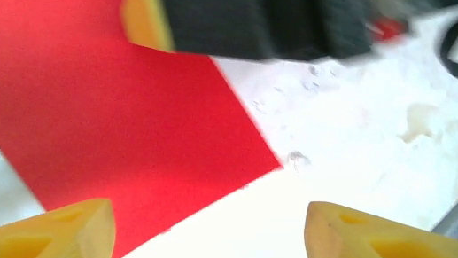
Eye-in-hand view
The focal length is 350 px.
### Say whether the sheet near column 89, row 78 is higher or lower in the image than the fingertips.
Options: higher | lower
higher

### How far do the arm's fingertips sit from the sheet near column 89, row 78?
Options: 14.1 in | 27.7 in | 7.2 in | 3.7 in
3.7 in

